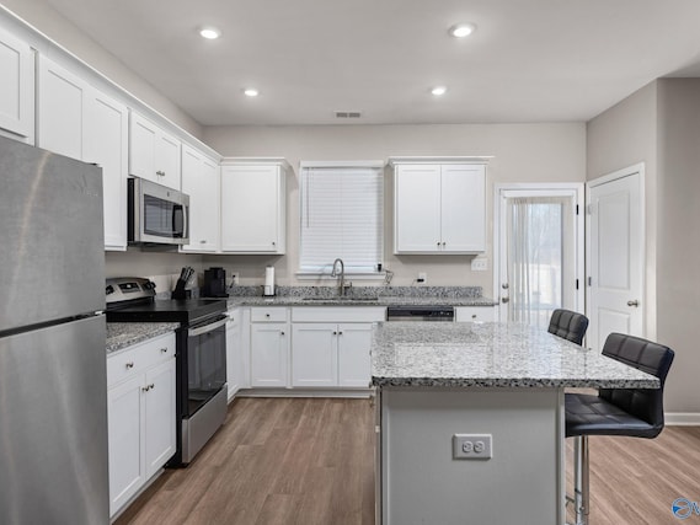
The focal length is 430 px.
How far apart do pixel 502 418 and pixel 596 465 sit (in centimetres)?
171

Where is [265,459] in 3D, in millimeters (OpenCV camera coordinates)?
(-541, 1258, 2740)

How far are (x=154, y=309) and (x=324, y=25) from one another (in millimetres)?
2016

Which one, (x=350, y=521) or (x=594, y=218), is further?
(x=594, y=218)

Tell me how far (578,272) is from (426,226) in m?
1.65

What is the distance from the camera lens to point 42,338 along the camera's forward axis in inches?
53.9

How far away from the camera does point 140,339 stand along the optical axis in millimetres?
2145

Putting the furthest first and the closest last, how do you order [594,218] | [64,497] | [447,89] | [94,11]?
[594,218] > [447,89] > [94,11] > [64,497]

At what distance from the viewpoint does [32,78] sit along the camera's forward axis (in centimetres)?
183

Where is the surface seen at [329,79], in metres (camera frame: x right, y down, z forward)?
(-0.16, -1.42, 3.32)

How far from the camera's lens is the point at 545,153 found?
439 cm

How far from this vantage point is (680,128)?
3.28 meters

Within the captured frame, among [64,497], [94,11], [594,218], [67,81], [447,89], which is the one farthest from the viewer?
[594,218]

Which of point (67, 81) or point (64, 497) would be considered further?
point (67, 81)

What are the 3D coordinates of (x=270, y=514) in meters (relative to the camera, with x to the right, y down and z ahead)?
(-0.40, 1.27, 2.16)

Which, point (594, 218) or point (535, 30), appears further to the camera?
point (594, 218)

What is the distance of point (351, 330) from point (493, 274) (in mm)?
1654

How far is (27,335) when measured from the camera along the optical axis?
4.31 feet

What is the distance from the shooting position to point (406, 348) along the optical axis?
1.82 metres

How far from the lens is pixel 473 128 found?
174 inches

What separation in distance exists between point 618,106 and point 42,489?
4.69 metres

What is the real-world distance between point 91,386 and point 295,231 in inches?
118

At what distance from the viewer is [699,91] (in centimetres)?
328
